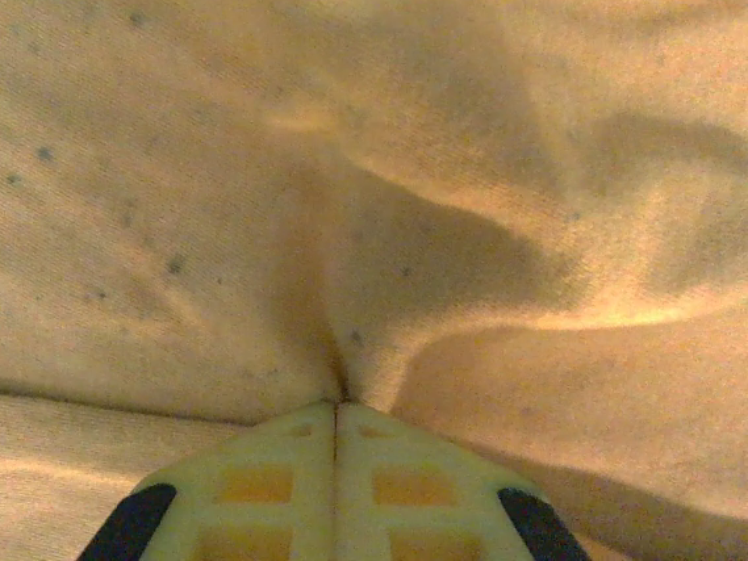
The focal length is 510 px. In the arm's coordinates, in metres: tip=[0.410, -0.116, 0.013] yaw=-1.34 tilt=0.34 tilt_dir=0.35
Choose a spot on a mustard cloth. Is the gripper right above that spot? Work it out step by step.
Mustard cloth: pixel (235, 179)
Spot straight below the gripper: (334, 430)
Offset right in the picture: about -0.017 m
Offset up in the picture: about 0.045 m
Picture right, in the arm's axes = (cos(yaw), sin(yaw)) = (cos(-1.34), sin(-1.34)) = (0.229, -0.973)
Picture up, in the arm's axes = (-sin(yaw), cos(yaw)) = (0.973, 0.229)
Move = offset right * picture right + offset up * picture up = -0.017 * (0.229, -0.973) + 0.045 * (0.973, 0.229) = (0.040, 0.027) m
Target = tip + move = (0.410, -0.116) + (0.040, 0.027) = (0.450, -0.089) m
Distance to move = sqrt(0.040^2 + 0.027^2) = 0.048 m
Lined up (within 0.02 m)? 0.048 >= 0.02, so no
